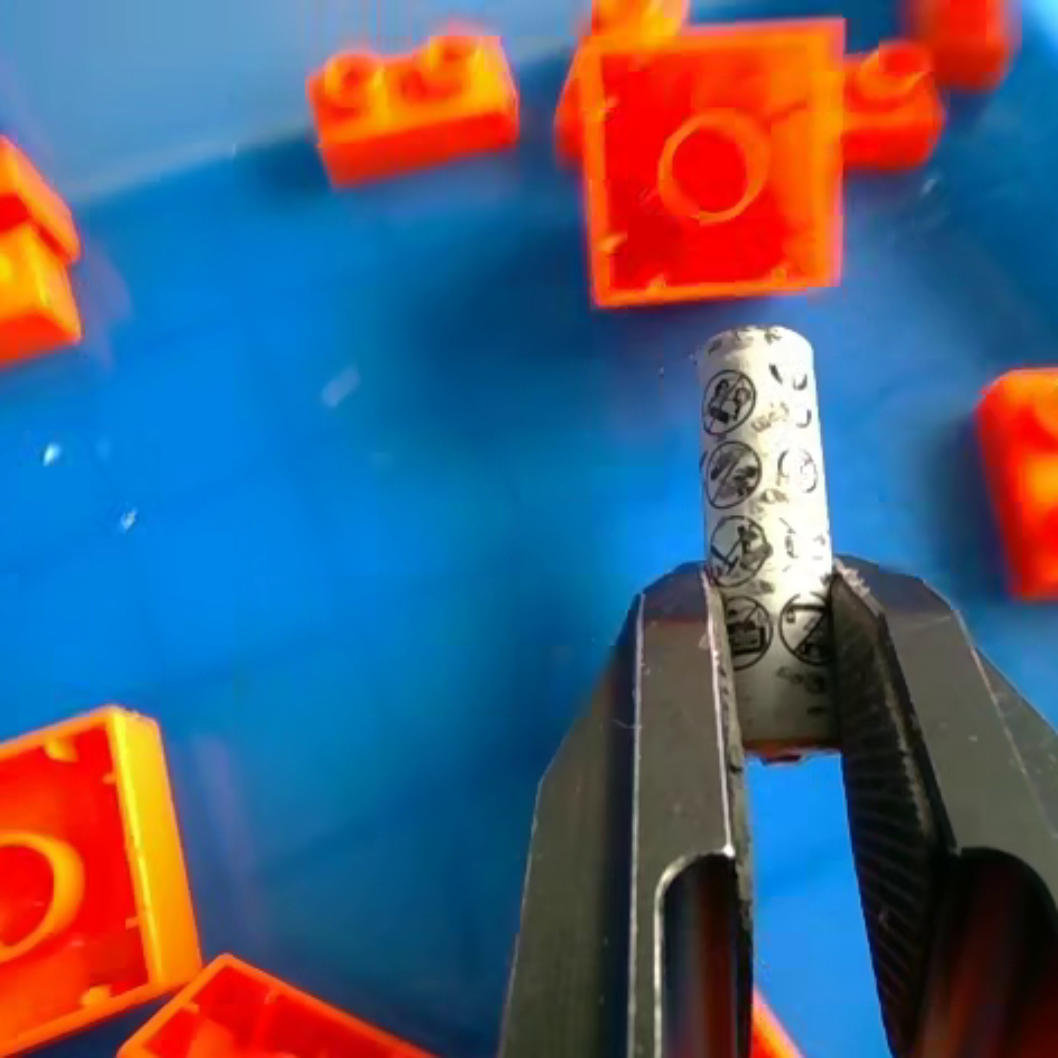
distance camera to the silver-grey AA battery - 10cm
